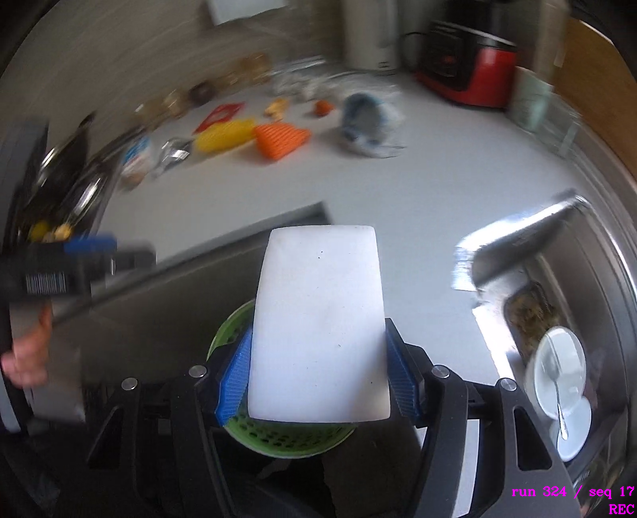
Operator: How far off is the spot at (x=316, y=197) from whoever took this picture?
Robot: The depth of the spot at (x=316, y=197) is 28.4 cm.
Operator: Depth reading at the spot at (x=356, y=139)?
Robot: The spot at (x=356, y=139) has a depth from the camera of 29.6 cm.
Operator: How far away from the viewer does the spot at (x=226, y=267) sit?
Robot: The range from the camera to the spot at (x=226, y=267) is 34.2 cm.
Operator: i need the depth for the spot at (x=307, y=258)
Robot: The spot at (x=307, y=258) has a depth from the camera of 12.8 cm.
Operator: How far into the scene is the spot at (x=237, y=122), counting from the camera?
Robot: The range from the camera to the spot at (x=237, y=122) is 35.2 cm.
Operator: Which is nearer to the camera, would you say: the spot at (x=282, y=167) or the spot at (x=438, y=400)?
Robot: Comparing the spot at (x=282, y=167) with the spot at (x=438, y=400), the nearer to the camera is the spot at (x=438, y=400).
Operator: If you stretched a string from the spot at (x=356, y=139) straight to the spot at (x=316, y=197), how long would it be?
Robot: The vector from the spot at (x=356, y=139) to the spot at (x=316, y=197) has a length of 10.2 cm.
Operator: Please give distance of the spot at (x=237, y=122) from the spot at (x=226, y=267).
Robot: From the spot at (x=237, y=122) to the spot at (x=226, y=267) it is 24.4 cm.
